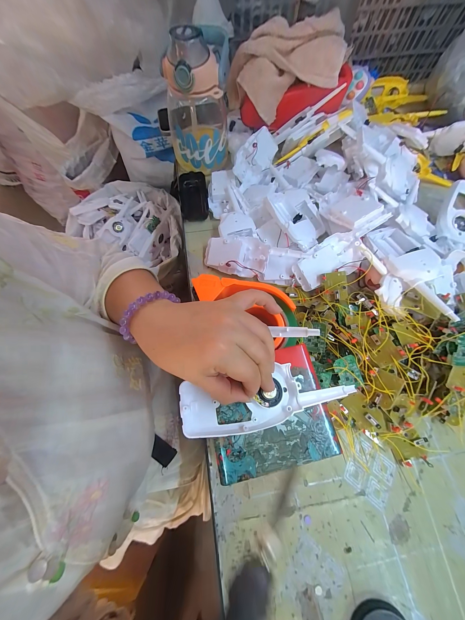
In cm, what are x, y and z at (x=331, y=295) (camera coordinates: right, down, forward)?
(14.7, -2.1, 31.3)

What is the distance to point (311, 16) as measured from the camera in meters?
0.380

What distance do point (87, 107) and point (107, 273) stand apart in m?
0.589

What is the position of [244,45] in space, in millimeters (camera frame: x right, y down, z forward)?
(21, -467, 372)

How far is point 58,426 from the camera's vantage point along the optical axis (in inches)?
7.16

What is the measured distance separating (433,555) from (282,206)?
19.85 inches

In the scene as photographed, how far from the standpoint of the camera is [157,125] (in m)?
0.578

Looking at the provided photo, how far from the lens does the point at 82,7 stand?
1.449 ft

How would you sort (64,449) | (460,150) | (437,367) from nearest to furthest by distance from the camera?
(64,449), (437,367), (460,150)

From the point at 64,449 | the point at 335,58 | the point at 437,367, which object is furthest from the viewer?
the point at 335,58

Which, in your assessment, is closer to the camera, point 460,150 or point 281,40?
point 281,40

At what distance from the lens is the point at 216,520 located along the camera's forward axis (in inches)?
9.82

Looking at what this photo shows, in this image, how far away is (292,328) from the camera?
220 mm

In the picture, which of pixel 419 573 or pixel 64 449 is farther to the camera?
pixel 419 573

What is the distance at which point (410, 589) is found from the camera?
23.2 centimetres

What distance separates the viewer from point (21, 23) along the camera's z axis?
1.543 feet

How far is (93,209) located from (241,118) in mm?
452

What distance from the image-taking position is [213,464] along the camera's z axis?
0.882ft

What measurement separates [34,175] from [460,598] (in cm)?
188.0

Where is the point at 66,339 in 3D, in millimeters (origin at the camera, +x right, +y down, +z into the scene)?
(-156, 28, 199)

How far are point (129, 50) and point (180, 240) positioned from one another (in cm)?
40.6

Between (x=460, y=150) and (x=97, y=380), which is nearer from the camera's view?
(x=97, y=380)

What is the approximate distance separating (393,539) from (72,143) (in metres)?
1.229
